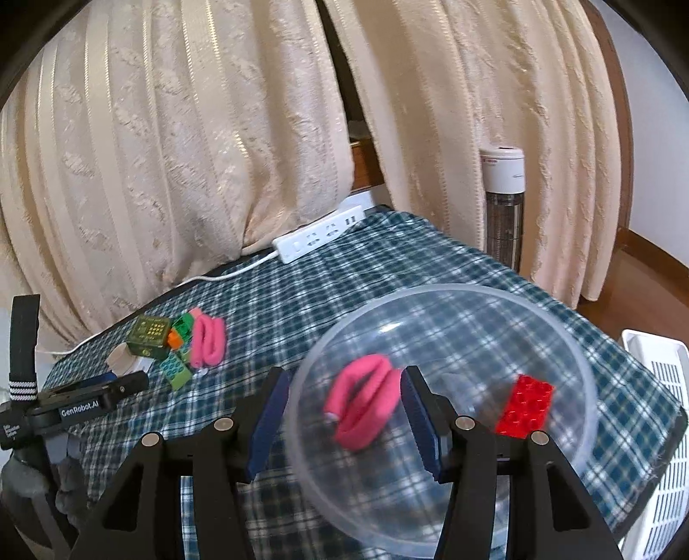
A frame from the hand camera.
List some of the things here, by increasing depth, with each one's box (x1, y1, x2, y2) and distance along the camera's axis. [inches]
red toy brick: [495, 374, 554, 439]; 5.2 in
pink foam curler: [335, 369, 402, 451]; 6.4 in
pink foam curler: [338, 358, 393, 432]; 7.3 in
pink foam curler: [323, 355, 391, 421]; 7.3 in
clear plastic bowl: [286, 284, 598, 558]; 8.7 in
green toy brick: [160, 352, 192, 391]; 10.8 in
pink foam curler: [203, 318, 226, 367]; 11.7 in
green toy brick: [126, 315, 171, 360]; 12.3 in
pink foam curler: [189, 314, 212, 368]; 12.5 in
green toy brick: [172, 312, 194, 342]; 12.8 in
orange toy brick: [167, 328, 184, 351]; 13.1 in
white cylindrical container: [480, 147, 525, 272]; 17.1 in
white power strip: [273, 205, 365, 264]; 18.0 in

